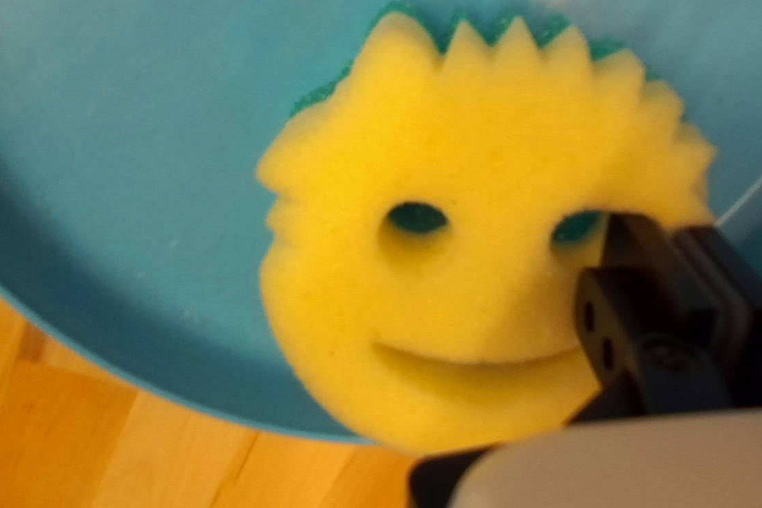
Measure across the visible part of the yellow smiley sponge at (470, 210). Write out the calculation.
Real size ≈ 9.4 cm
Edges: (334, 416), (585, 39)
Apparent size = √((585 - 334)² + (416 - 39)²) = 453 px
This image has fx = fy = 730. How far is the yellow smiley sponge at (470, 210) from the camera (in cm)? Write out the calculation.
Depth = focal length × real size / apparent size = 730 × 9.4 / 453 = 15.1 cm
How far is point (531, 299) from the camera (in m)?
0.15
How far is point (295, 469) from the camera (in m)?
0.24
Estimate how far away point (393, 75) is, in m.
0.13
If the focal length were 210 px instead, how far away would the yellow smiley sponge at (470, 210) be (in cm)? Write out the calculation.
Depth = focal length × real size / apparent size = 210 × 9.4 / 453 = 4.4 cm
